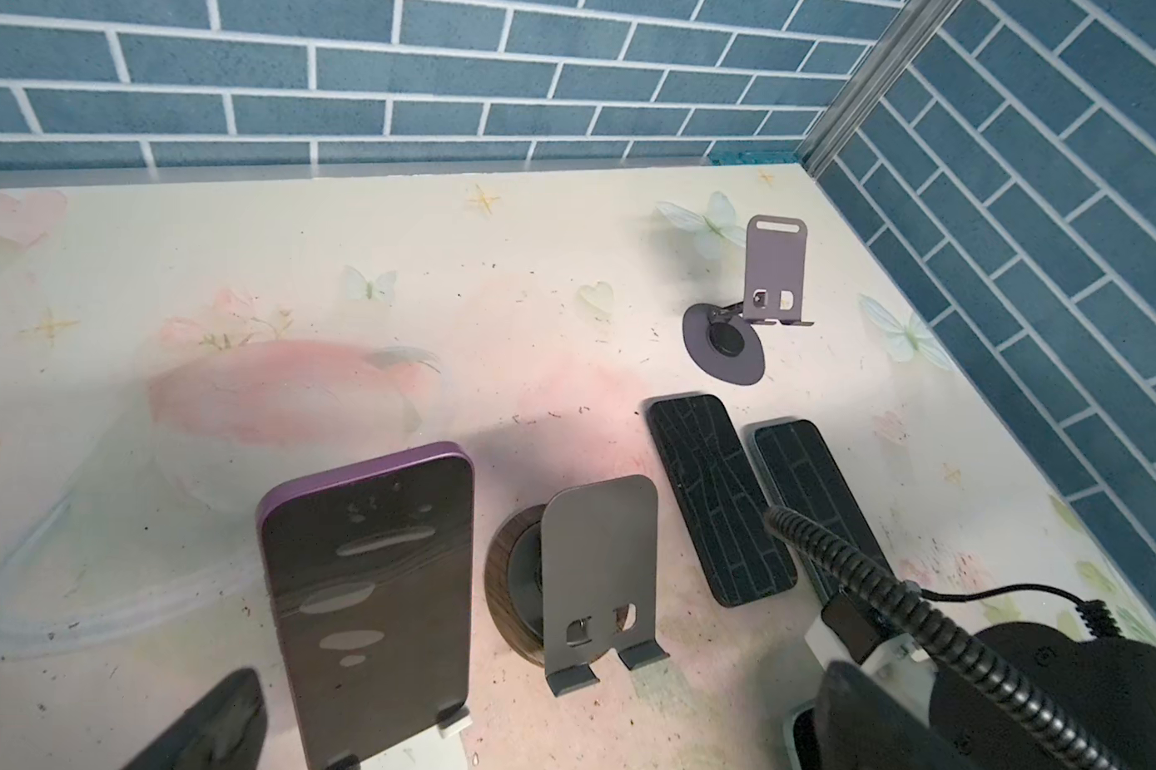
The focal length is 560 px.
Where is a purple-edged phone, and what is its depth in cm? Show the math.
Position in the image: (361, 529)
Edge pixels: (277, 634), (470, 589)
Apparent size = √((470 − 277)² + (634 − 589)²) = 198 px
Real size ≈ 7.0 cm
Distance from the camera = focal length × real size ÷ apparent size = 560 × 7.0 ÷ 198 = 19.8 cm
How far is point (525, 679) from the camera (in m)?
0.318
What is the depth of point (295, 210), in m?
0.438
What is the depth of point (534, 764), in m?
0.299
